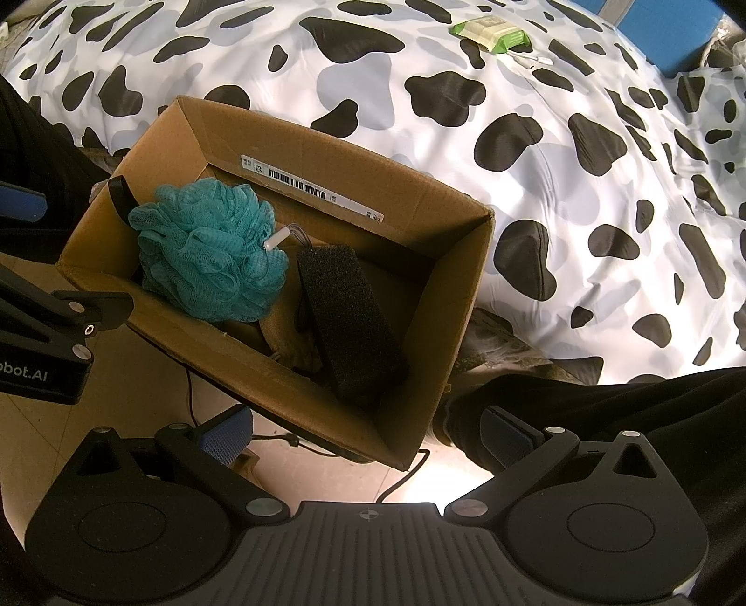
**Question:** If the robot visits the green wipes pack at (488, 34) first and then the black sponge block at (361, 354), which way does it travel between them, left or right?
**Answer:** left

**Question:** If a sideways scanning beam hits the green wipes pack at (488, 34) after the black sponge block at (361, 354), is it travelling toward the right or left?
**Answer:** right

